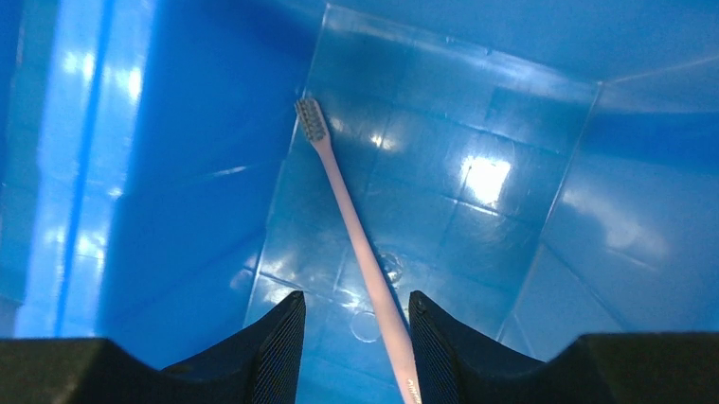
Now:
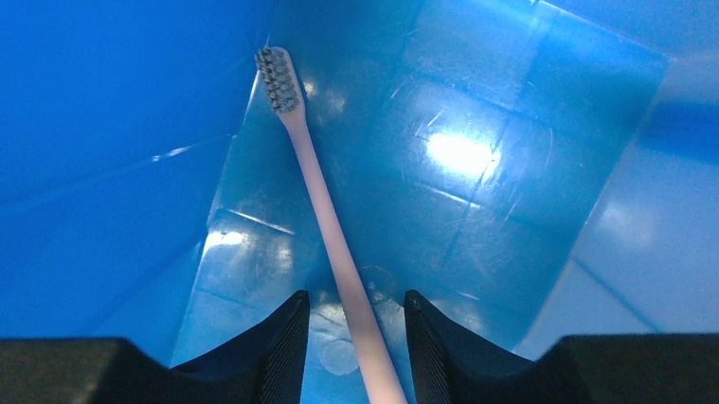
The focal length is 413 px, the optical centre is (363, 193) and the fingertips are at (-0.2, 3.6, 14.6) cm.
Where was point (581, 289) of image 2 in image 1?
[548, 267]
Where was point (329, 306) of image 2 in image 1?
[356, 283]
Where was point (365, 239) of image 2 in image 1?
[380, 233]
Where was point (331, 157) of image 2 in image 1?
[351, 172]
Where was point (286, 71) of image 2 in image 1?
[316, 113]
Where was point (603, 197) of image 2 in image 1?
[561, 191]
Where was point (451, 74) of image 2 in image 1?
[432, 107]
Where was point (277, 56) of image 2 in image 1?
[309, 104]
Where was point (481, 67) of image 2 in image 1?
[454, 100]
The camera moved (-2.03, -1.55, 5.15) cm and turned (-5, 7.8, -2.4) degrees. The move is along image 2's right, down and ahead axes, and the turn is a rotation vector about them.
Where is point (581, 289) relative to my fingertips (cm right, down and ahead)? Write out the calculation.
Same point in image 1: (548, 267)
Lens distortion: small
Without the rotation = (548, 267) rotated by (5, -7.8, 2.4) degrees = (480, 234)
Shift in x = 480 - 581 = -101 px
Pixels from centre = 480 - 363 = 117 px
Depth = (focal length · move right - pixels from centre · move ahead) / shift = (413 · (-2.03) - 117 · 5.15) / (-101) = (-838.39 - 602.55) / (-101) = -1440.94 / (-101) = 14.3 cm
Right of the camera = (x - centre x) · depth / focal length = (581 - 363) · 14.3 / 413 = 7.5 cm
Down from the camera = (y - centre y) · depth / focal length = (289 - 193) · 14.3 / 413 = 3.3 cm
Offset = (right, down, depth) - fingertips = (7.5, 3.3, 14.3) - (-0.2, 3.6, 14.6) = (7.7, -0.3, -0.3) cm
Would the fingertips close on that exact spot? no
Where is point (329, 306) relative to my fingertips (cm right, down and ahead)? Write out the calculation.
Same point in image 1: (356, 283)
Lens distortion: small
Without the rotation = (356, 283) rotated by (5, -7.8, 2.4) degrees = (297, 245)
Shift in y = 245 - 306 = -61 px
Pixels from centre = 245 - 193 = 52 px
Depth = (focal length · move down - pixels from centre · move ahead) / shift = (413 · (-1.55) - 52 · 5.15) / (-61) = (-640.15 - 267.8) / (-61) = -907.95 / (-61) = 14.9 cm
Right of the camera = (x - centre x) · depth / focal length = (329 - 363) · 14.9 / 413 = -1.2 cm
Down from the camera = (y - centre y) · depth / focal length = (306 - 193) · 14.9 / 413 = 4.1 cm
Offset = (right, down, depth) - fingertips = (-1.2, 4.1, 14.9) - (-0.2, 3.6, 14.6) = (-1.0, 0.5, 0.3) cm
Would the fingertips close on that exact spot? yes
